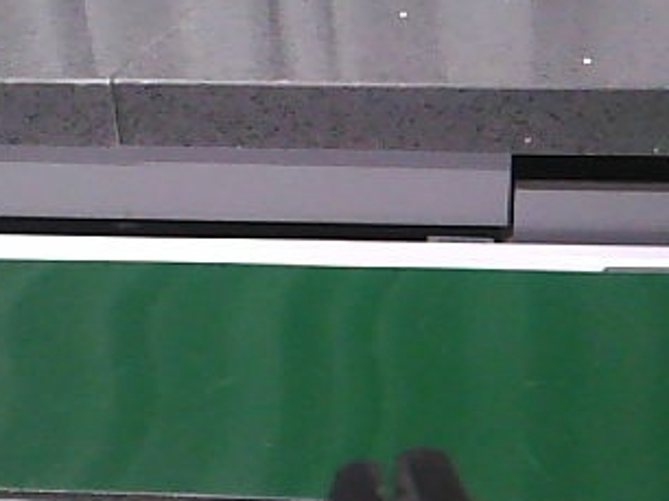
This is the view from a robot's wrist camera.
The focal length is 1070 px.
Camera distance of point (355,359)? [m]
about 0.373m

Camera distance of point (62,138)? [m]
about 0.617m

Camera distance of point (156,219)? [m]
about 0.645m

Camera distance of point (241,257)? [m]
about 0.615m

Camera distance of point (263,108)? [m]
about 0.594m

Camera distance of point (582,443)? [m]
about 0.324m

Let me know the depth of point (665,364). [m]
about 0.362m

